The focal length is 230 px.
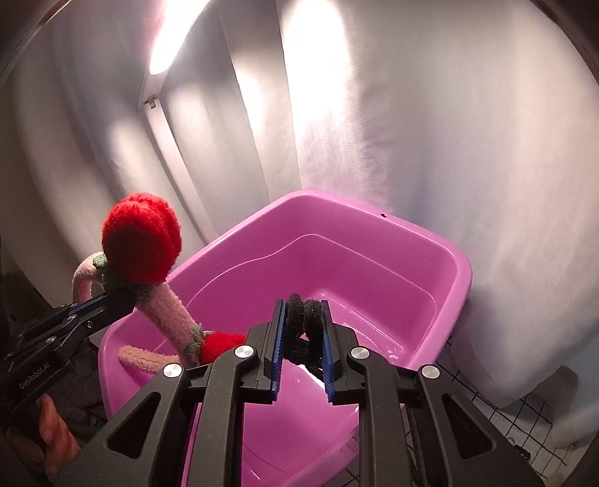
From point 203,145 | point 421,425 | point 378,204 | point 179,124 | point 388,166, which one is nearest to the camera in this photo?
point 421,425

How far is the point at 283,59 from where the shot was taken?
218 mm

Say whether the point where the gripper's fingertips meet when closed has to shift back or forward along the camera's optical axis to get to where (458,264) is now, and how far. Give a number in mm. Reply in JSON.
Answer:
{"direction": "forward", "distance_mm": 35}

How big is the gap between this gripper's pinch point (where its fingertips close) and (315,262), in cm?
23.7

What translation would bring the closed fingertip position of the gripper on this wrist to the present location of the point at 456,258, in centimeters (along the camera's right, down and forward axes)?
(13.7, -3.3, 4.1)

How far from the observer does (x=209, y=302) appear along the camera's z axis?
0.921ft

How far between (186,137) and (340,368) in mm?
398

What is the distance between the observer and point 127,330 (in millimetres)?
208

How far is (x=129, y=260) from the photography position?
4.34 inches

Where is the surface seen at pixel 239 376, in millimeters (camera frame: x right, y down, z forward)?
(-21, 42, 69)

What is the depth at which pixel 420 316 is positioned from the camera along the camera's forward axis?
24.3 cm

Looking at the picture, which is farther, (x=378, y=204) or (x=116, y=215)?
(x=378, y=204)

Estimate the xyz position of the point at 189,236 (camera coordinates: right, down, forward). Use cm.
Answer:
(-22.3, -3.7, 42.7)

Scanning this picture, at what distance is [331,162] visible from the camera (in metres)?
0.24

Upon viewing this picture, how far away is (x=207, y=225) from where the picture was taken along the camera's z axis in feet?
1.41

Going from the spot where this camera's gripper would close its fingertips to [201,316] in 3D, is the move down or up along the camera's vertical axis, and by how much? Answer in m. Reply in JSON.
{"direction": "down", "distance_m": 0.046}

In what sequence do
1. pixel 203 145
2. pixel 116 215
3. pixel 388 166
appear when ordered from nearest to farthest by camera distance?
pixel 116 215 < pixel 388 166 < pixel 203 145

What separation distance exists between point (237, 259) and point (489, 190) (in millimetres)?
298

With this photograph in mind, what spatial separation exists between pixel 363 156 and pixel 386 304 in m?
0.20

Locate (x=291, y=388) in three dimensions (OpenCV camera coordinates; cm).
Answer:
(-1.3, 19.4, 29.5)

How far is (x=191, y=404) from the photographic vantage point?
0.206 ft

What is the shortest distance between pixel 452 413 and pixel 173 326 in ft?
0.56

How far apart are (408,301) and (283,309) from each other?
20.4 centimetres

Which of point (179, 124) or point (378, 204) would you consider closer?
point (378, 204)

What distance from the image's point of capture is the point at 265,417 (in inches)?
10.52

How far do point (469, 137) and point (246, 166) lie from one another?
1.263ft
